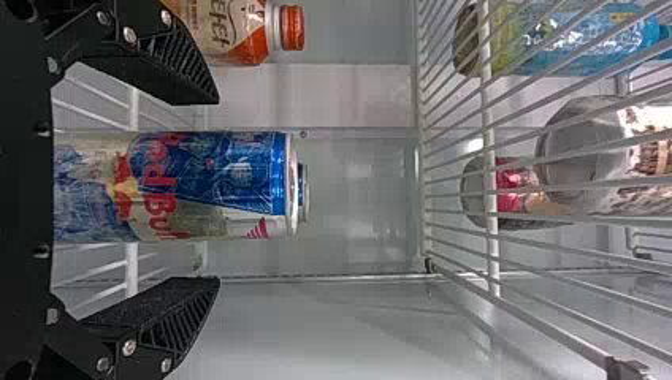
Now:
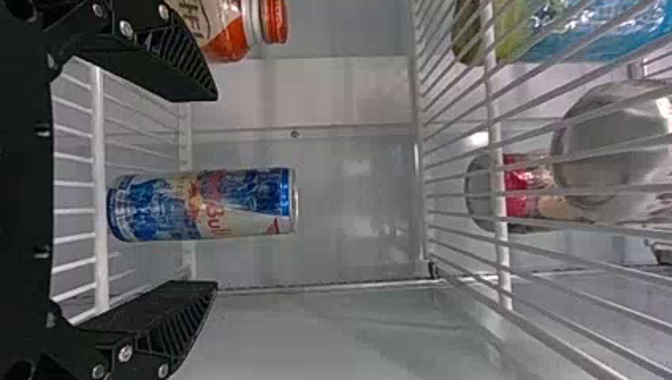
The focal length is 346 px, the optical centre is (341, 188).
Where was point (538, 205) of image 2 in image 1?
[524, 201]
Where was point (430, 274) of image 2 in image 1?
[426, 269]
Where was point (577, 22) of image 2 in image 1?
[564, 42]
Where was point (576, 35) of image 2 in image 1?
[563, 53]
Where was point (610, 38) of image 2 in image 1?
[594, 57]
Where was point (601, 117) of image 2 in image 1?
[575, 125]
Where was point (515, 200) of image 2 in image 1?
[505, 197]
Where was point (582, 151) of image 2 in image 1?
[559, 153]
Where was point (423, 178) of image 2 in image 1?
[422, 179]
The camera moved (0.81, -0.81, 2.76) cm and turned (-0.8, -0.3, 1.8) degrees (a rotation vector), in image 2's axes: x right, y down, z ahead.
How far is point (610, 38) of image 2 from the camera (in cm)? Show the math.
In image 1: (594, 57)
Lens distortion: small
With the camera's turn undone = (594, 57) rotated by (0.8, 0.3, -1.8) degrees = (594, 43)
Disparity in x = 594 - 610 = -16 px
Pixels from centre = 594 - 341 = 253 px
Depth = (focal length * move right - pixels from centre * move ahead) / disparity = (346 * 0.81 - 253 * 2.76) / (-16) = (280.26 - 698.28) / (-16) = -418.02 / (-16) = 26.1 cm
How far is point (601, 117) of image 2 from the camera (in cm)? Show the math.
In image 1: (575, 125)
Lens distortion: small
With the camera's turn undone = (575, 125) rotated by (0.8, 0.3, -1.8) degrees = (576, 112)
Disparity in x = 576 - 601 = -25 px
Pixels from centre = 576 - 341 = 235 px
Depth = (focal length * move right - pixels from centre * move ahead) / disparity = (346 * 0.81 - 235 * 2.76) / (-25) = (280.26 - 648.6) / (-25) = -368.34 / (-25) = 14.7 cm
